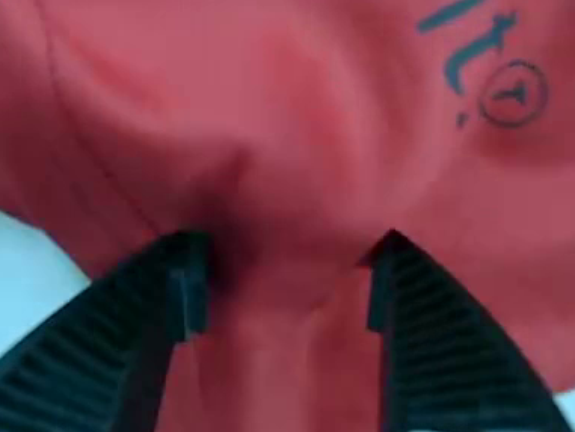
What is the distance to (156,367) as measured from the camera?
0.111 meters

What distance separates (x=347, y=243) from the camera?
0.424 ft

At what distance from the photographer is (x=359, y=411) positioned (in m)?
0.152

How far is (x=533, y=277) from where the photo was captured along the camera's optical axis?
145 millimetres

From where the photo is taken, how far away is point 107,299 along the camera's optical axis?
108 millimetres

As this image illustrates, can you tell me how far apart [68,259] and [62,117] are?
0.114 feet

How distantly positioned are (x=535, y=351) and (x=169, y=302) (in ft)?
0.271

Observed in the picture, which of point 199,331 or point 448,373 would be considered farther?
point 199,331

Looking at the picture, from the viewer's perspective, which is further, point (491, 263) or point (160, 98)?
point (491, 263)

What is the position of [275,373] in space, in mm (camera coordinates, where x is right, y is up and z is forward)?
(-3, -32, 143)

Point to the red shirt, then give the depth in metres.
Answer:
(255, 21), 0.115 metres

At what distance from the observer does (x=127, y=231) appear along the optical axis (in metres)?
0.132

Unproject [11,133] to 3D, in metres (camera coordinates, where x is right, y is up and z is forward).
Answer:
(-0.049, 0.015, 0.118)

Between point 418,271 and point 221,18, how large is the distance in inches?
2.14

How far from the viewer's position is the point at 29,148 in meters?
0.119

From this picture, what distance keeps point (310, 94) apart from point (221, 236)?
0.032 metres

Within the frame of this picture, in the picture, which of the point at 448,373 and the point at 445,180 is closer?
the point at 448,373

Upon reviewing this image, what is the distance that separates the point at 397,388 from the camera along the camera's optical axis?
93mm
